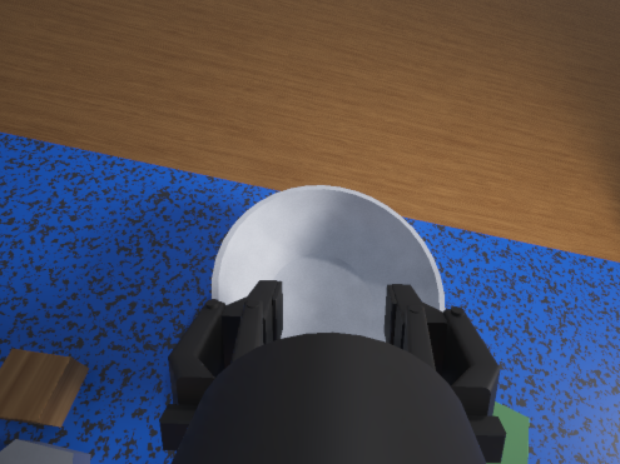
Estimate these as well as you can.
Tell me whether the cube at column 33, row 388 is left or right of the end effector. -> To bring the tool in line with the cube at column 33, row 388, nudge it left.
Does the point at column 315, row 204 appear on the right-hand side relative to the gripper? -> No.
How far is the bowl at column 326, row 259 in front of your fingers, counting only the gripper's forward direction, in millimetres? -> Along the tool axis, the bowl at column 326, row 259 sits beyond the tool tip by 71 mm.
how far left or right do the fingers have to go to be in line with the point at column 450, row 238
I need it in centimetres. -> The TCP must translate sideways to align with the point at column 450, row 238, by 8.5 cm to the right.
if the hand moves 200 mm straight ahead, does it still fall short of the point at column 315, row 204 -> No.
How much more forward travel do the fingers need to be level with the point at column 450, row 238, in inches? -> To be level with the point at column 450, row 238, the gripper must still advance 4.3 in.
